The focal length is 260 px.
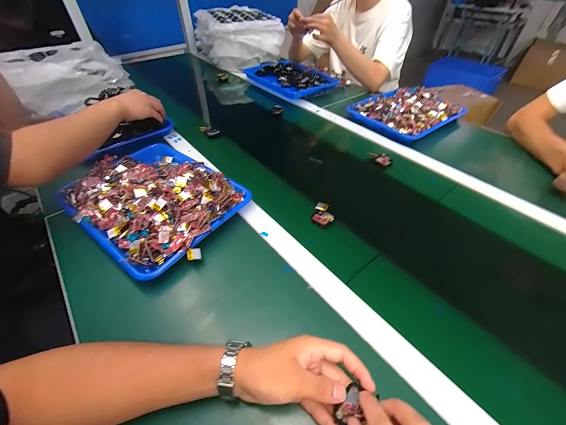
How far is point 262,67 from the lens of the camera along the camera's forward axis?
0.99 meters

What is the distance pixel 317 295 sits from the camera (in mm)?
389

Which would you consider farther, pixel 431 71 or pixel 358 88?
pixel 431 71

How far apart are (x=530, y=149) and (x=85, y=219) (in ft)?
3.25

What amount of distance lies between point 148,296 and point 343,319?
29.9 centimetres

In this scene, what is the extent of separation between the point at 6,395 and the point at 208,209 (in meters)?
0.30

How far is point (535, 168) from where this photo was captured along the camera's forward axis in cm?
60.7

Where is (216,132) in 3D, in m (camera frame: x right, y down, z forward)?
(-0.184, -0.221, 0.705)

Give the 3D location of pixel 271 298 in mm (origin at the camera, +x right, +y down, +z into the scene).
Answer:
(-17, 128, 382)

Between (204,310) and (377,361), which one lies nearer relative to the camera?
(377,361)

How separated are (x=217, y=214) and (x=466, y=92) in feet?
7.44

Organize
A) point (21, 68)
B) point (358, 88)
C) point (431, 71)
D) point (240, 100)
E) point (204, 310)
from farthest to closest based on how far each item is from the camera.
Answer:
point (431, 71)
point (240, 100)
point (358, 88)
point (21, 68)
point (204, 310)

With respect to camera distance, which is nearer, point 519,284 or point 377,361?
point 377,361

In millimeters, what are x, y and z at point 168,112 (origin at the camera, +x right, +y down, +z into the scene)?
(-549, -479, 1223)

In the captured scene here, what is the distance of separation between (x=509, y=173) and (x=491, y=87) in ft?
6.58

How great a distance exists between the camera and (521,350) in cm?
95.3

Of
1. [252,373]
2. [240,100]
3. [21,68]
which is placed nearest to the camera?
[252,373]

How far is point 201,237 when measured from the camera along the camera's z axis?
1.407 ft

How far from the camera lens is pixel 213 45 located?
1014mm

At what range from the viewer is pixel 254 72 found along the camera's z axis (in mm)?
976

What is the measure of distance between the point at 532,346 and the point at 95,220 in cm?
141.3

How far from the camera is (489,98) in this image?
5.922ft

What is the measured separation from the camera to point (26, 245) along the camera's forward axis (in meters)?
0.56
